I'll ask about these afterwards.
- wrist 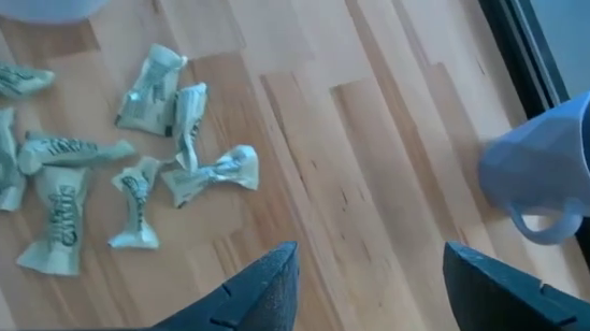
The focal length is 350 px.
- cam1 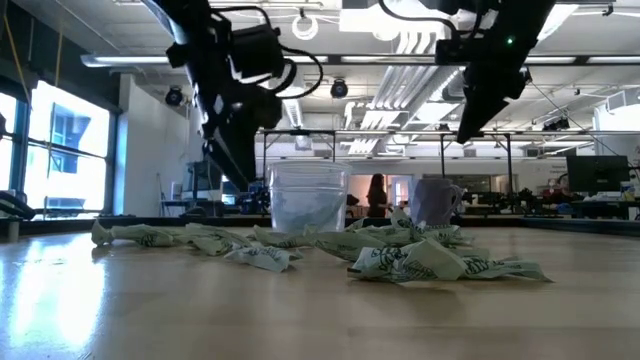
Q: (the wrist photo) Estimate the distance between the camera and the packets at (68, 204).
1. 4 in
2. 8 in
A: 2
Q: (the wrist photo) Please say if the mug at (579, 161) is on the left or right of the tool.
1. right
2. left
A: 1
